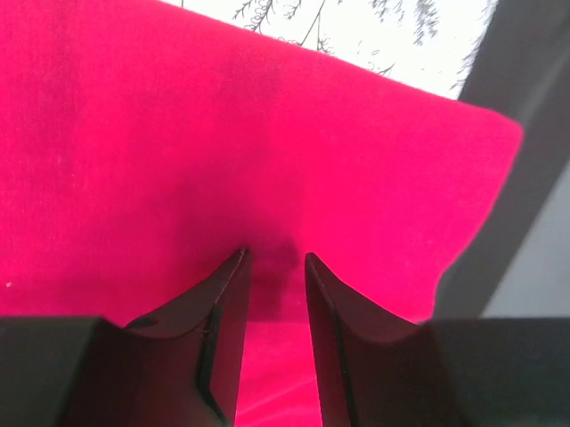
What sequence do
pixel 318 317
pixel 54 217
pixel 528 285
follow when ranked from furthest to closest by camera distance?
pixel 528 285 → pixel 54 217 → pixel 318 317

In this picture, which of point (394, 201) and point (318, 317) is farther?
point (394, 201)

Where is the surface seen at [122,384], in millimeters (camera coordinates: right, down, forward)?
(-17, 19, 38)

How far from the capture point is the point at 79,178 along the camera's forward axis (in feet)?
0.372

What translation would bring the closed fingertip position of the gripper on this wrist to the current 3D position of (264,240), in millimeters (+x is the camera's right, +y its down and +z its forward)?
(-4, -8, 2)

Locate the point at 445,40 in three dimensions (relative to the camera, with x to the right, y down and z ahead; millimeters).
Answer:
(72, -76, 149)

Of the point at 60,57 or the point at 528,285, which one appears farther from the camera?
the point at 528,285

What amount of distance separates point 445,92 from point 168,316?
0.509 feet

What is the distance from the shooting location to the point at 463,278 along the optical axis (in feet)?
0.799

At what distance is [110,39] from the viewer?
10.1 centimetres

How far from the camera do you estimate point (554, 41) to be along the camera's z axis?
0.176 metres

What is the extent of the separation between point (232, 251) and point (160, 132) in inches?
2.22

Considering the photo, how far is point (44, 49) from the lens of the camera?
96 millimetres

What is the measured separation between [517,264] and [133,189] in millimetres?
282

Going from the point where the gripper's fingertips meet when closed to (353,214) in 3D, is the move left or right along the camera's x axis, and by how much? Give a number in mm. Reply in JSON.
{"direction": "right", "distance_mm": 36}

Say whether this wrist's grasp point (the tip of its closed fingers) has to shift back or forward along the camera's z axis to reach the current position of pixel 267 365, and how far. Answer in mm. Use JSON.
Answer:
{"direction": "forward", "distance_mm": 31}

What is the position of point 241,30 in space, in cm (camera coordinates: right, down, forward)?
(-1.2, -6.1, 11.3)

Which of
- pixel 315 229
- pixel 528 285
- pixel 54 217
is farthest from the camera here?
pixel 528 285

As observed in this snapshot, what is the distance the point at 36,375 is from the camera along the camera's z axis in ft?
0.099

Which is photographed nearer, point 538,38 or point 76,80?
point 76,80

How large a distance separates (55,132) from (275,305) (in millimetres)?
115

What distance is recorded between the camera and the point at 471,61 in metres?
0.160

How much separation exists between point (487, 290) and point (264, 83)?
0.795ft

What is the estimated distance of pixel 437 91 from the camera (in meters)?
0.160

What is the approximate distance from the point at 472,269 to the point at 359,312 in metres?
0.200

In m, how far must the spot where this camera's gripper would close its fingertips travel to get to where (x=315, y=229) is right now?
0.024

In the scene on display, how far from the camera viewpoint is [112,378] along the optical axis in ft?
0.117
